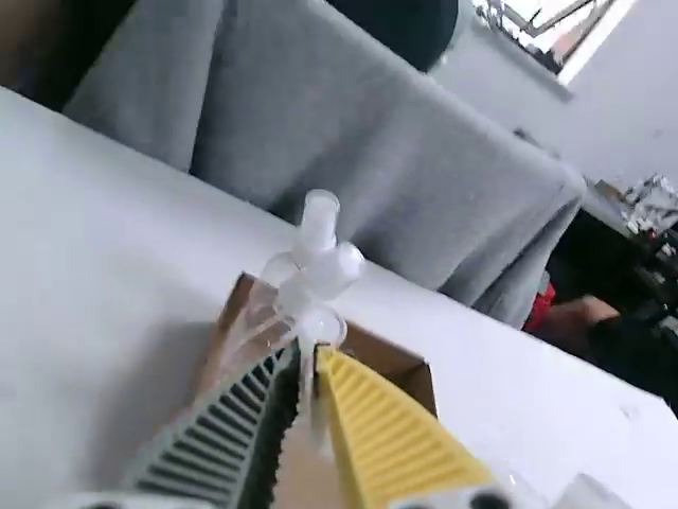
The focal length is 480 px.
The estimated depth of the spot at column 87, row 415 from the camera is 265 mm.
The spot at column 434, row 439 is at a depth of 93 mm.
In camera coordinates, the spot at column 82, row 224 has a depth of 364 mm.
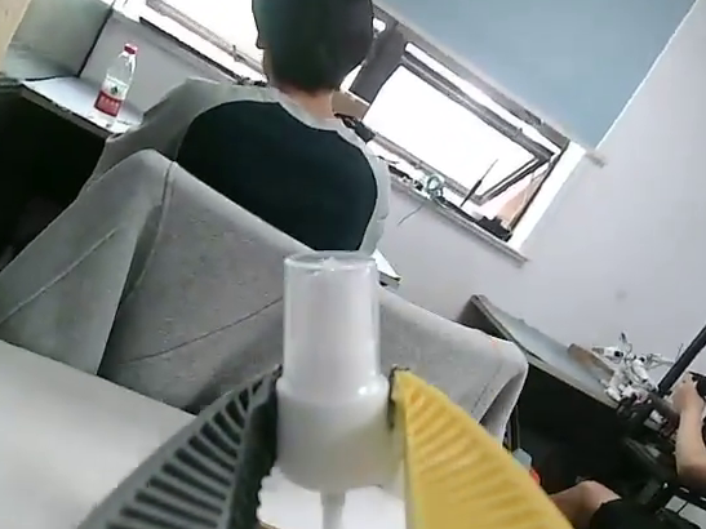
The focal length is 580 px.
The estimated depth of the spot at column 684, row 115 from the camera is 2282 mm.
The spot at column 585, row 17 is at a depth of 2061 mm.
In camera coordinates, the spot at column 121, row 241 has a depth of 526 mm.
